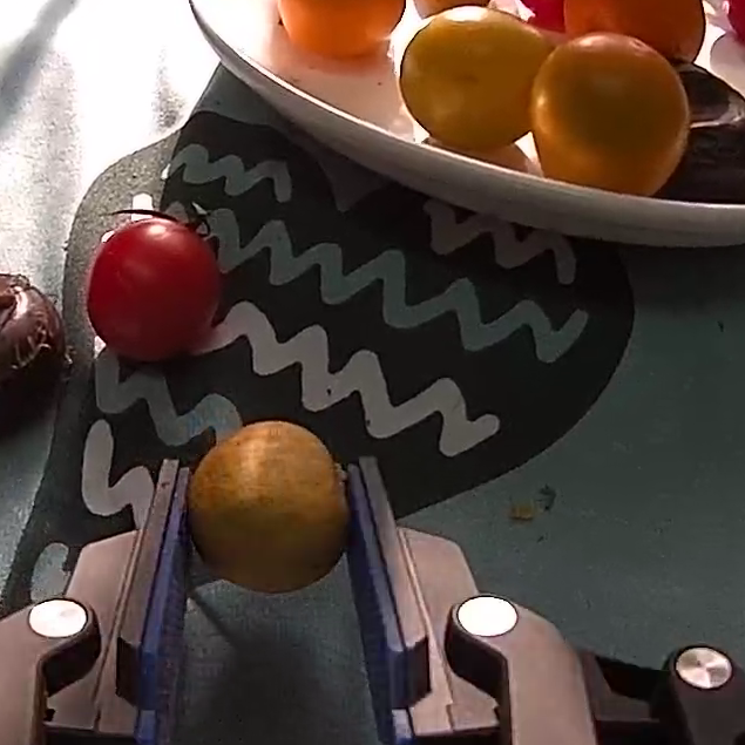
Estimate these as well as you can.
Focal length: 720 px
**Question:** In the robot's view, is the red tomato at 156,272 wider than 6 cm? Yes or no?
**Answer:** No.

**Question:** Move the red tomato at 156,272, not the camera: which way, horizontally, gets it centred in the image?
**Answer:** Right.

